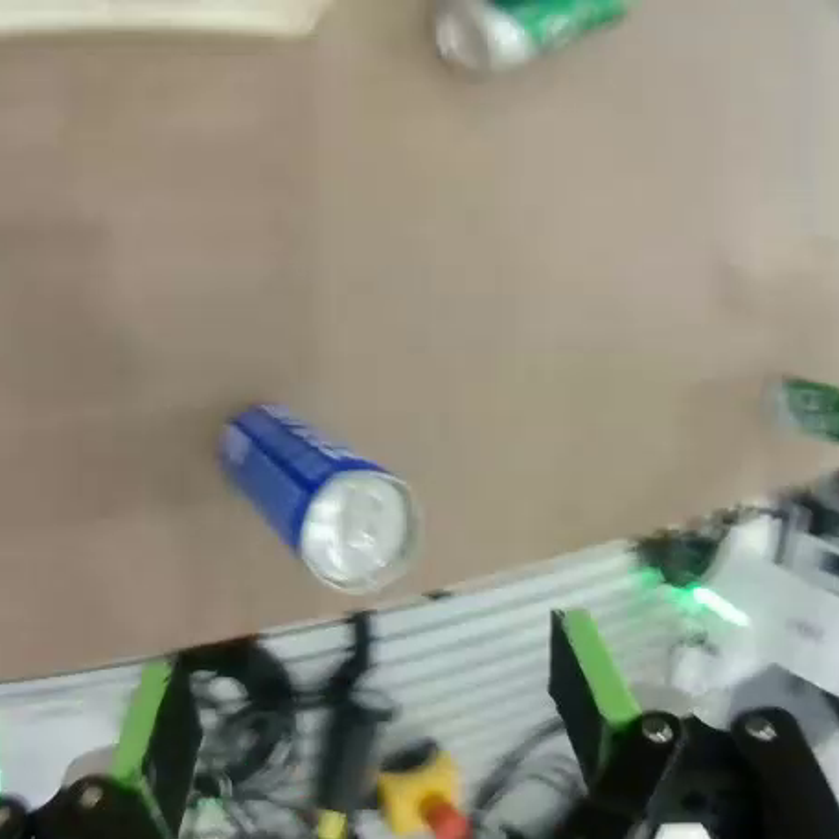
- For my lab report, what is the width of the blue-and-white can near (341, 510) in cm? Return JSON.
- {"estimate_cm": 4.6}
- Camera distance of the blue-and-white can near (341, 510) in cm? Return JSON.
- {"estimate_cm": 25.4}
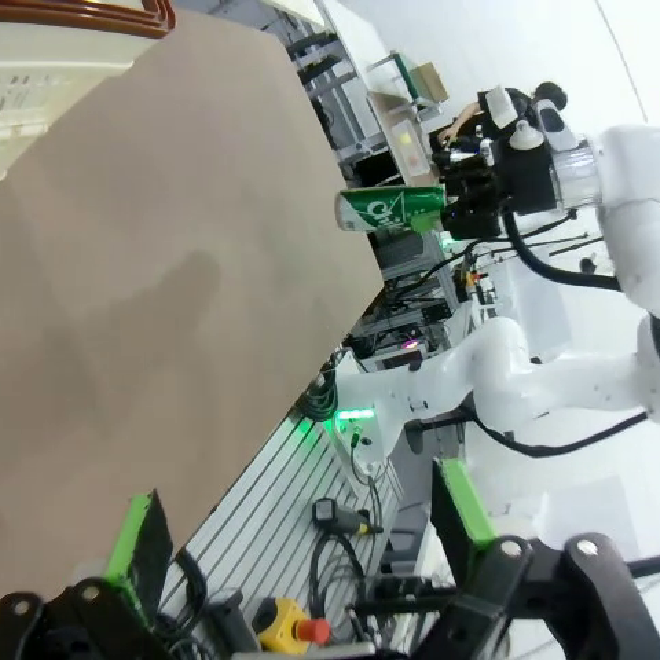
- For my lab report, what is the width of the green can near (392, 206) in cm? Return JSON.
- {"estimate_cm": 5.0}
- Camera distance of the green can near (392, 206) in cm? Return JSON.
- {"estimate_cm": 56.5}
